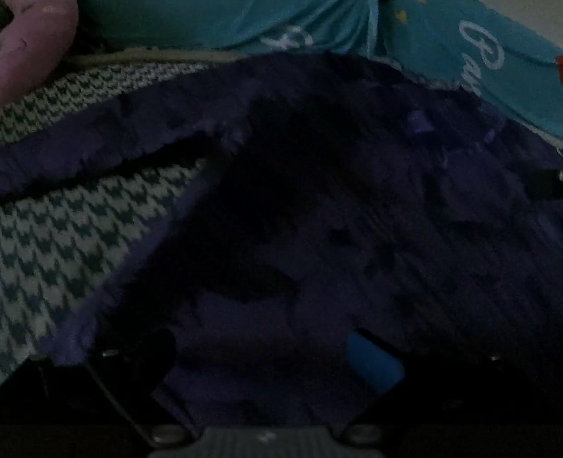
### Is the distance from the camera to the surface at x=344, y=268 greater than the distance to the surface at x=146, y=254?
Yep.

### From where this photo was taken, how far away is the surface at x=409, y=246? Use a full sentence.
The distance between the lens and the surface at x=409, y=246 is 0.218 m.

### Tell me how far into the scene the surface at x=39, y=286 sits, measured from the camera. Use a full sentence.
The surface at x=39, y=286 appears at a camera distance of 0.170 m.

